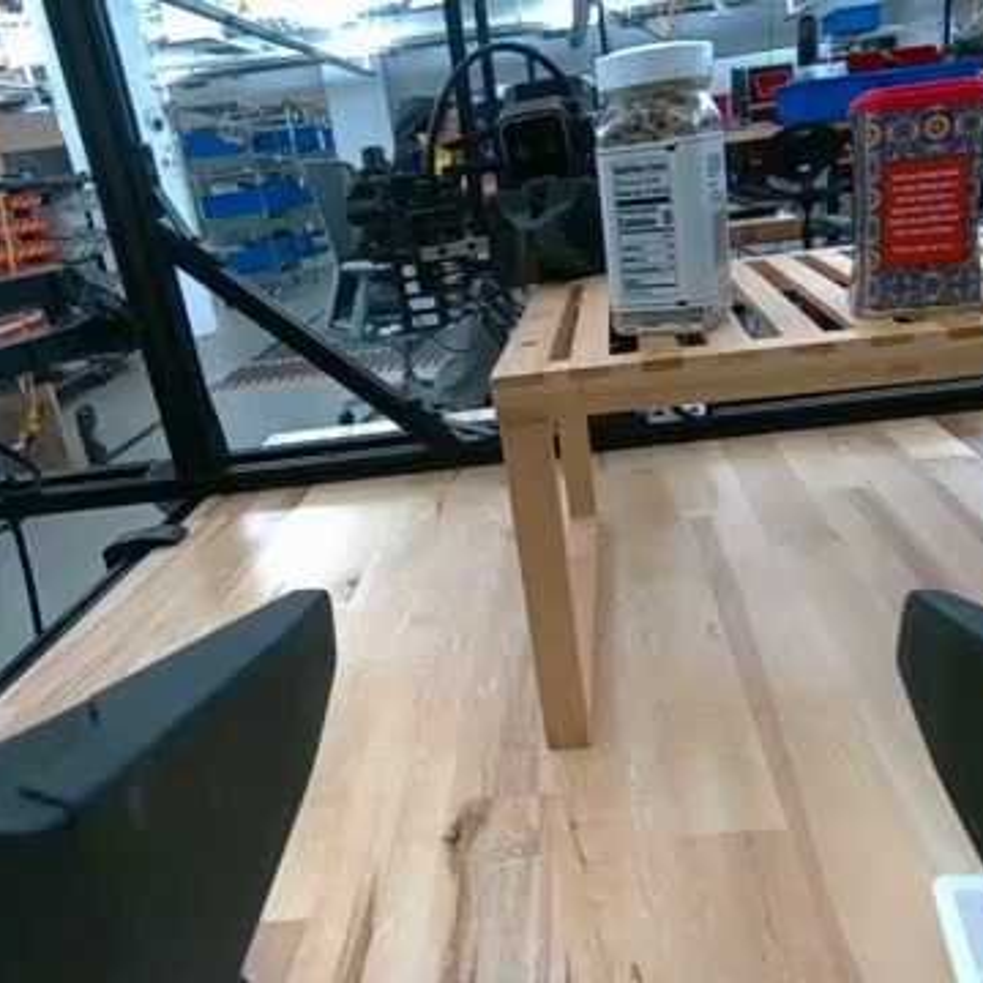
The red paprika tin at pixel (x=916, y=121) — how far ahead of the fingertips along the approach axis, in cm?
24.8

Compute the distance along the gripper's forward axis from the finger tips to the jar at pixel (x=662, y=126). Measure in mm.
268

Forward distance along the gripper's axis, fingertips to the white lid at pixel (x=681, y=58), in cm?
26.6

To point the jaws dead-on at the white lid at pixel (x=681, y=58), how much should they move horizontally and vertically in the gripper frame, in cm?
4.0 to the right; 9.0 up

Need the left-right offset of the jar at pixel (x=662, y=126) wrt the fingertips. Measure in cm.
3.4 to the right

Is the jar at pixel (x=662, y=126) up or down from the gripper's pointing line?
up

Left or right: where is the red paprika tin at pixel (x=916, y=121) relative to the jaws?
right

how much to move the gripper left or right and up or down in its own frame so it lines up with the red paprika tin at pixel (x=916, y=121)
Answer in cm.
12.3 to the right; 6.8 up

